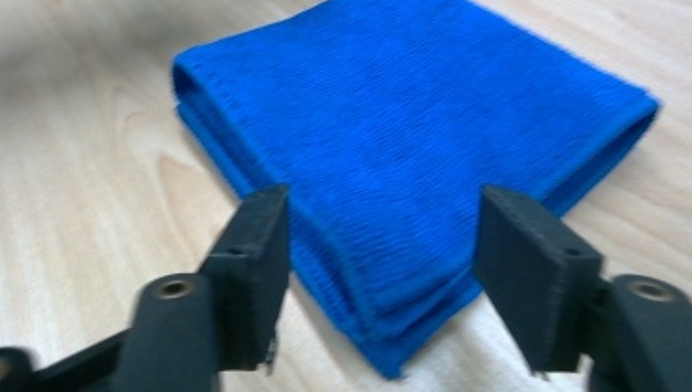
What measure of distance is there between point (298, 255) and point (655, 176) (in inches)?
5.47

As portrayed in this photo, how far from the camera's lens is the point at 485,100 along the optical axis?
16.1 centimetres

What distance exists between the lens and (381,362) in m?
0.125

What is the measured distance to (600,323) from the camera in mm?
66

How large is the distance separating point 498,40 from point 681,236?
0.334 feet

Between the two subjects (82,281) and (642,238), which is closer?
(642,238)

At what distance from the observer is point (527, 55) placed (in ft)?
0.548

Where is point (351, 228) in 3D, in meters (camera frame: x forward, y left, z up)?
(0.136, -0.002, -0.011)

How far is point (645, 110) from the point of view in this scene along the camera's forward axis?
0.472ft

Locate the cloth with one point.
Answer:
(402, 112)

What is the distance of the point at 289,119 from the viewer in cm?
16.1

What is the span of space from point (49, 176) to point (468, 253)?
7.80 inches

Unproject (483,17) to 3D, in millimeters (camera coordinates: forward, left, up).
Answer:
(185, -63, 82)

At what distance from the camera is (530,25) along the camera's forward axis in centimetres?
21.7

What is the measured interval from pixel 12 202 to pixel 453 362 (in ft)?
0.679

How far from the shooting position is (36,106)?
233 millimetres

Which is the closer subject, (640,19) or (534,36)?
(534,36)

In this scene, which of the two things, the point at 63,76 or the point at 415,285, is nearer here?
the point at 415,285
